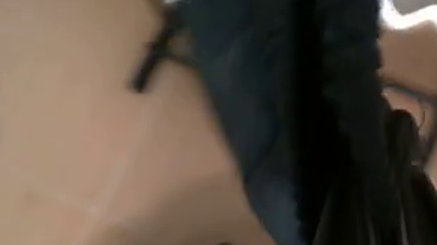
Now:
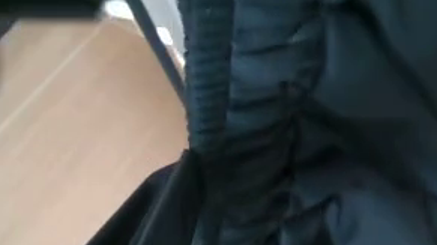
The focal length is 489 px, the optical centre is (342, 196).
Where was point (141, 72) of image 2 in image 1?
out of view
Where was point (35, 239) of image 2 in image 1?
out of view
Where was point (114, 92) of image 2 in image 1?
out of view
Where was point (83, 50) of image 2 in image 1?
out of view
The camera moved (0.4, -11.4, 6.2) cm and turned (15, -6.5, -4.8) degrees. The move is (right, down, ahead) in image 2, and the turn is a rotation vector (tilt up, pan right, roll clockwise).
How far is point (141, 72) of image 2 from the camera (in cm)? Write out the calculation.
Same point in image 1: out of view, so can't triangulate
Depth ~ 156.4 cm
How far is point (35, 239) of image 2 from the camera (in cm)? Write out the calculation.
Same point in image 1: out of view, so can't triangulate
Depth ~ 133.2 cm
